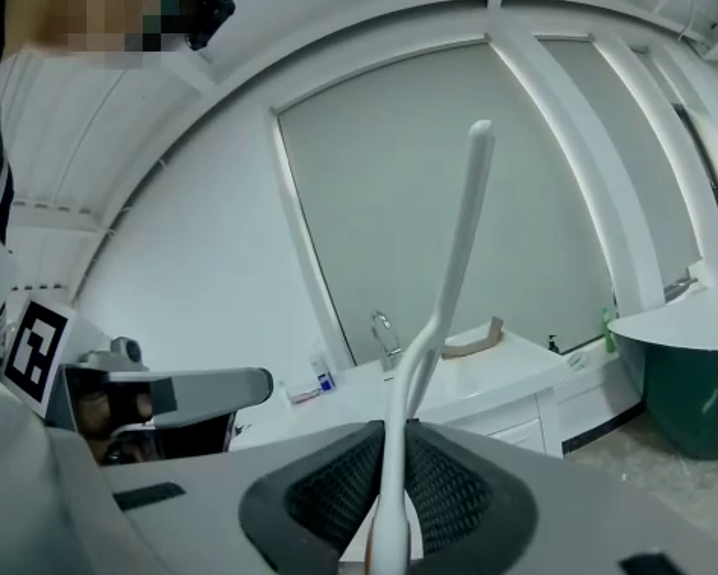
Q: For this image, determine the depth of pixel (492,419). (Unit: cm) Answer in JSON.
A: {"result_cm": 43.0}
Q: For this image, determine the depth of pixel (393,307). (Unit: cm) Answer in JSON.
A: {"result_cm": 116.5}
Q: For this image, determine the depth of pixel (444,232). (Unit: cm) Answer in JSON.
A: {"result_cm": 109.8}
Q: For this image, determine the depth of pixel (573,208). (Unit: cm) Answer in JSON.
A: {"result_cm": 89.1}
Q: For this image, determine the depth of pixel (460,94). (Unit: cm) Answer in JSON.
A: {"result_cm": 106.6}
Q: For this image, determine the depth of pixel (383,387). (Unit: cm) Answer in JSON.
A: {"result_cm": 82.3}
